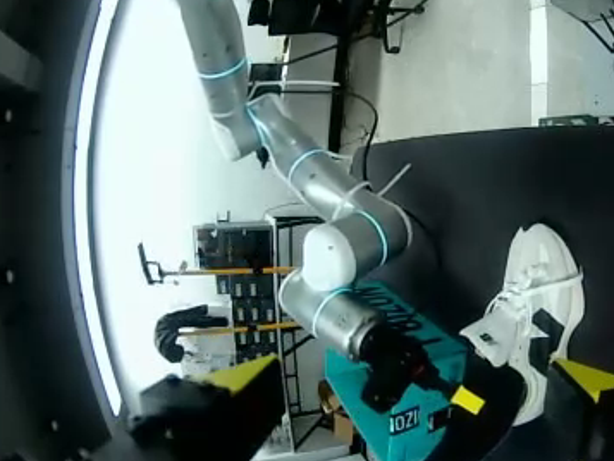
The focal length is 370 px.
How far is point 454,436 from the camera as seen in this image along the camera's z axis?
1.226 ft

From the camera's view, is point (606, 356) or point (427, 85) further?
point (427, 85)

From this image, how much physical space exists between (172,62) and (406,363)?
336.3cm

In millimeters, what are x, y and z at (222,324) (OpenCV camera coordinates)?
(-738, 764, 2937)

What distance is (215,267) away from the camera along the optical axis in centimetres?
300.3

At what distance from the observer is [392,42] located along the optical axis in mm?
2476

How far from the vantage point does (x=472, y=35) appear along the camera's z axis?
1611 millimetres

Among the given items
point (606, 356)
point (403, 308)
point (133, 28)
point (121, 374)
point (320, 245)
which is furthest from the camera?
point (121, 374)

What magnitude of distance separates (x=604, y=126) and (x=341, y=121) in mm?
3302

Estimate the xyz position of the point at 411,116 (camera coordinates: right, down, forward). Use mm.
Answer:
(663, -762, 2237)

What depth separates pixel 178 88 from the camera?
9.893 ft

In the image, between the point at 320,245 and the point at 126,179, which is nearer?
the point at 320,245

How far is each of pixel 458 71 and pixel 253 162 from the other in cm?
201.9

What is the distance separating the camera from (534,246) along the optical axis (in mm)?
392

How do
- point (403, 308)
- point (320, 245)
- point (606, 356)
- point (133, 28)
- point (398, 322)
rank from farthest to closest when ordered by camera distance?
point (133, 28), point (403, 308), point (398, 322), point (320, 245), point (606, 356)

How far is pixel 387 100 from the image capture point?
2.576 metres

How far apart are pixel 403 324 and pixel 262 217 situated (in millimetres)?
2761

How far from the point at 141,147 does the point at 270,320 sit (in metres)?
1.958

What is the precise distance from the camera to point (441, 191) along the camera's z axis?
68.7 centimetres

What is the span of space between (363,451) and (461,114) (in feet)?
10.977

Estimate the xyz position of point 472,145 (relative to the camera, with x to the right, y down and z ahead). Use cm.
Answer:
(29.0, -15.7, 58.9)

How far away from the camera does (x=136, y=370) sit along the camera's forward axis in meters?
3.348
